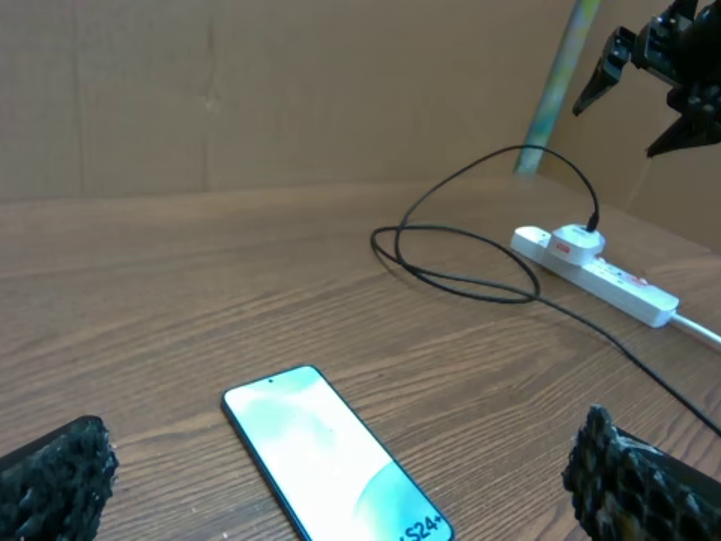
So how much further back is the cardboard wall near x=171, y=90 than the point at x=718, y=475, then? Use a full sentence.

The distance from the camera to the cardboard wall near x=171, y=90 exceeds that to the point at x=718, y=475 by 20.6 centimetres.

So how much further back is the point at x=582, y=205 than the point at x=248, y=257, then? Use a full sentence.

The distance from the camera to the point at x=582, y=205 exceeds that to the point at x=248, y=257 by 40.6 centimetres.

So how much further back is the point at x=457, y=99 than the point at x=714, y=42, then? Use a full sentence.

The distance from the camera to the point at x=457, y=99 exceeds that to the point at x=714, y=42 by 41.2 centimetres.

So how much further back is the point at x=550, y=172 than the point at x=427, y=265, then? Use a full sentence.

The distance from the camera to the point at x=550, y=172 exceeds that to the point at x=427, y=265 by 48.4 centimetres.

